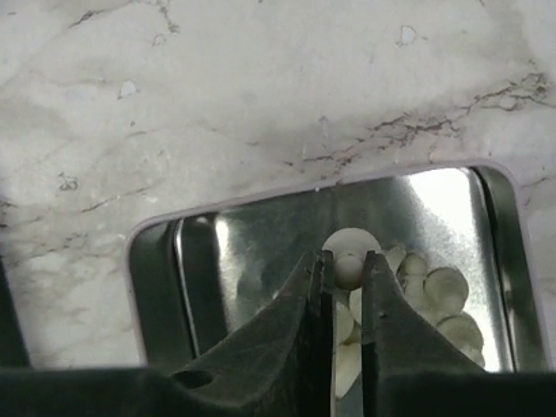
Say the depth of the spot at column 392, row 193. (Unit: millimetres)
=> 212 mm
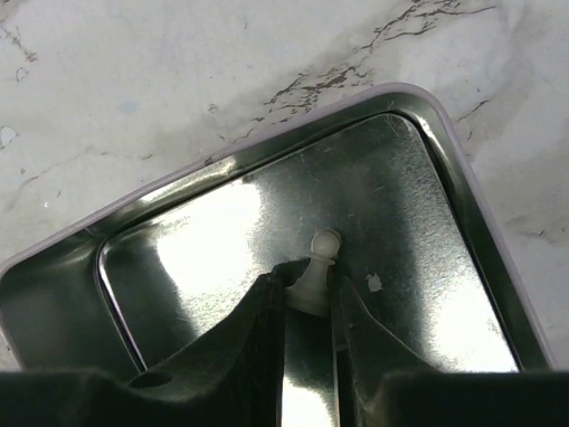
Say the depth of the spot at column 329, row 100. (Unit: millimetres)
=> 150 mm
